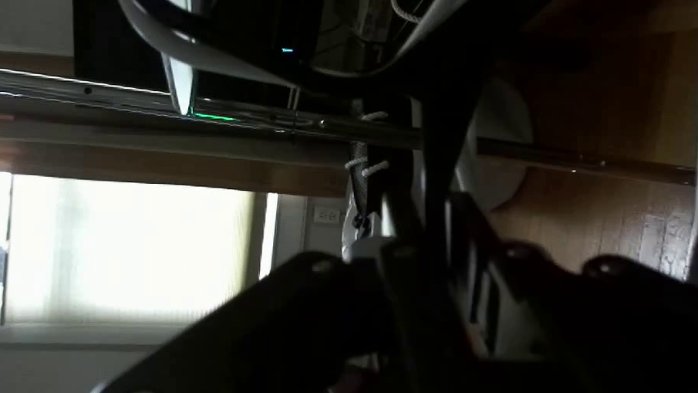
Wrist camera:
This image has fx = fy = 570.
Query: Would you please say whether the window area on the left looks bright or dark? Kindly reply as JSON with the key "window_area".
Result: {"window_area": "bright"}
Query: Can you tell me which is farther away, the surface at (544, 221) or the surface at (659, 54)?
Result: The surface at (544, 221)
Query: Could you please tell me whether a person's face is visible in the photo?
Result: No, there isn't.
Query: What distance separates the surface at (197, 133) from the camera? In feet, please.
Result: 6.7 ft
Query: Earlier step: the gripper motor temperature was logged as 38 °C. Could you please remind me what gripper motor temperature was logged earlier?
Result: The gripper motor temperature was logged as 38 °C.
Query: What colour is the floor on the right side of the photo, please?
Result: Brown
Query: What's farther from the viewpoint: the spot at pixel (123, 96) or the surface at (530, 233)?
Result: The surface at (530, 233)
